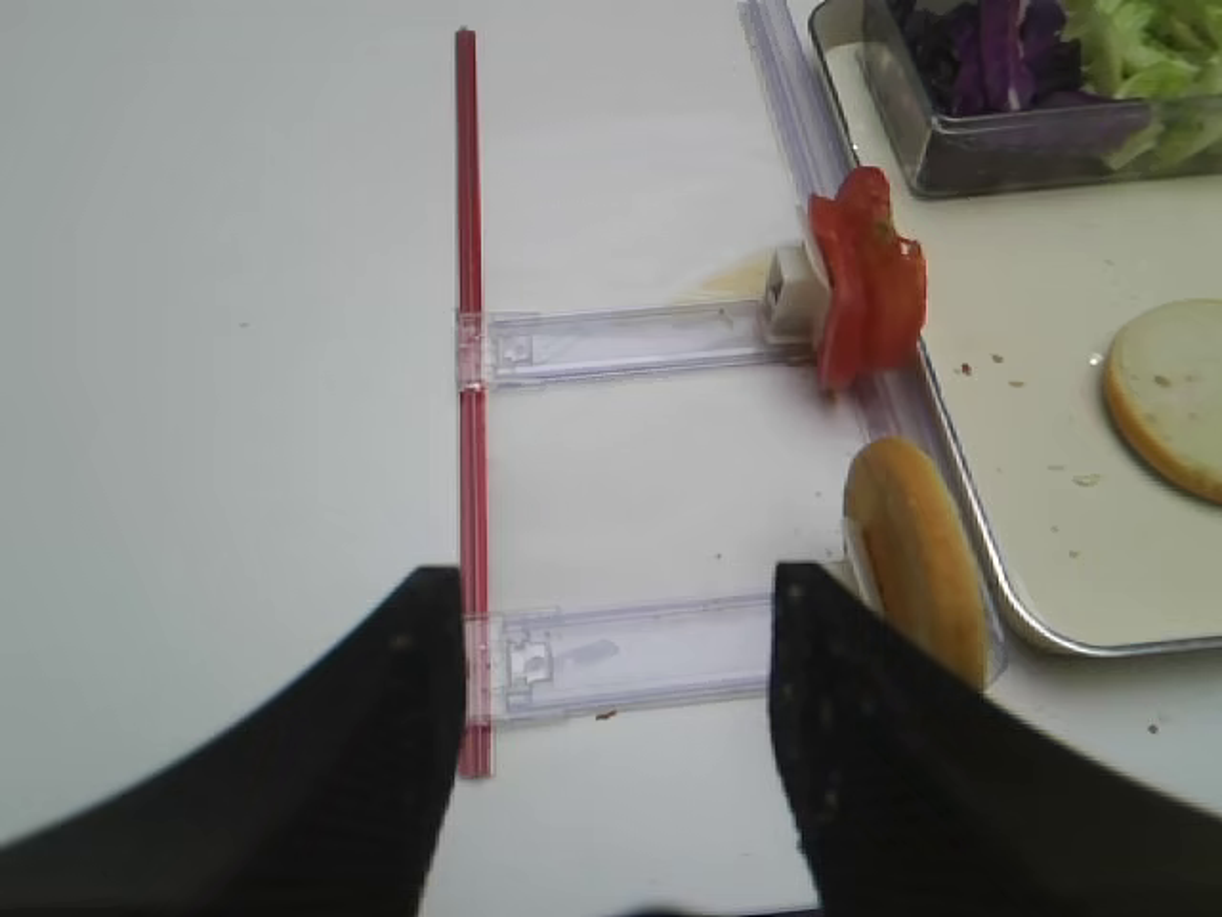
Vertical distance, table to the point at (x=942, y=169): 17 mm
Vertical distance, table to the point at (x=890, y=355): 37 mm
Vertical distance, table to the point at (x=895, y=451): 81 mm
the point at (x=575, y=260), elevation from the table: 0 mm
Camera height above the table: 326 mm
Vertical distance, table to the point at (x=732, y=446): 0 mm
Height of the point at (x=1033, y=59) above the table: 29 mm
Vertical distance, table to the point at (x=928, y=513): 89 mm
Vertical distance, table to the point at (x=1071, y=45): 30 mm
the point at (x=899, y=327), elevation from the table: 49 mm
